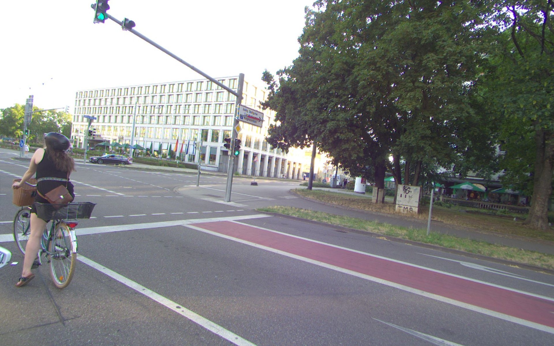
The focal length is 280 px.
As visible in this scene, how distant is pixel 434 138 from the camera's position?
12.8 meters

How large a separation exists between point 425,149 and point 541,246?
5649 millimetres

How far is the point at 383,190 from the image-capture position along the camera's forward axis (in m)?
19.2

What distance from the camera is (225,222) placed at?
350 inches

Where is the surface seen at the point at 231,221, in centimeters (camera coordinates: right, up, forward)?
(-155, -129, 933)

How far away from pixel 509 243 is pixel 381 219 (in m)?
4.92

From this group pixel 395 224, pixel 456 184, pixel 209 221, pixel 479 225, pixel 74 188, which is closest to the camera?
pixel 74 188

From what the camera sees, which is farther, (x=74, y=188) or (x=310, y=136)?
(x=310, y=136)

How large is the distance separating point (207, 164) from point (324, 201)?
58482mm

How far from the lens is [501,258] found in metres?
8.26

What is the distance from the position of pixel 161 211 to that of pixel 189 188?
1031 cm

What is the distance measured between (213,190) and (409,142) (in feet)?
41.9

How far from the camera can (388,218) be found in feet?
48.8

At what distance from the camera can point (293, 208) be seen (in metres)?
14.7

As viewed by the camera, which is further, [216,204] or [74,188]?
[216,204]

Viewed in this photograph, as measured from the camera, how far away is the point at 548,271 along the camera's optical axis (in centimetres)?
757

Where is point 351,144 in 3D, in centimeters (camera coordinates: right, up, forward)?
(360, 170, 1397)

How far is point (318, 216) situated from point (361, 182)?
25632mm

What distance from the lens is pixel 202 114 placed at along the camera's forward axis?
244ft

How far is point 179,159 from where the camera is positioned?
243 feet

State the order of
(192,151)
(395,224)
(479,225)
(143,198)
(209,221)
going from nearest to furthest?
(209,221) → (143,198) → (395,224) → (479,225) → (192,151)

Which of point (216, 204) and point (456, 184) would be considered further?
point (456, 184)

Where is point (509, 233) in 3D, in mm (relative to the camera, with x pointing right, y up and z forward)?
(10489, -2319, 12924)
